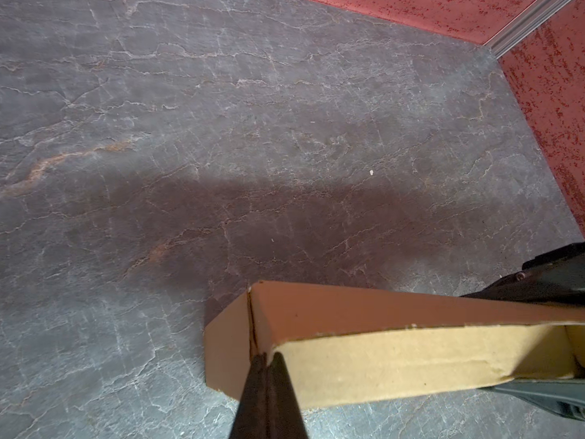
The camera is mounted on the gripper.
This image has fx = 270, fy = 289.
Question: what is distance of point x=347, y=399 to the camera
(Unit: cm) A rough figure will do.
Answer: 11 cm

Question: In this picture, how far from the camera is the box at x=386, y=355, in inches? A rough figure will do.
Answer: 5 in

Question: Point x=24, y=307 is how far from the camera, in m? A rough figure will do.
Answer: 0.18 m

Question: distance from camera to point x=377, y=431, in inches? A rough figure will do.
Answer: 10 in

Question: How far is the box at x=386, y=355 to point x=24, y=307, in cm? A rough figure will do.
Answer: 24 cm

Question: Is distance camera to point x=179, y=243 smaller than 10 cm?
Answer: no

